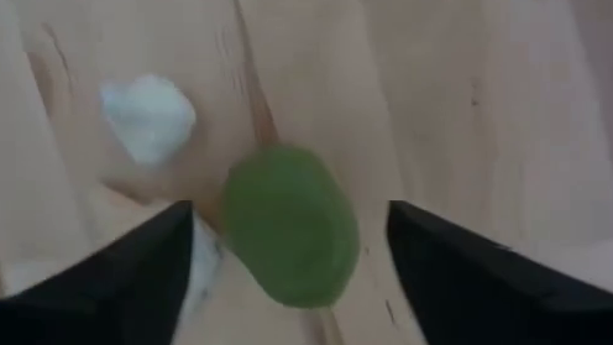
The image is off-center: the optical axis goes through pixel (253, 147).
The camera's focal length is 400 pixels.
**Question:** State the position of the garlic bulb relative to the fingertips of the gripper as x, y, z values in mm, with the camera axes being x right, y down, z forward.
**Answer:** (-50, -30, 36)

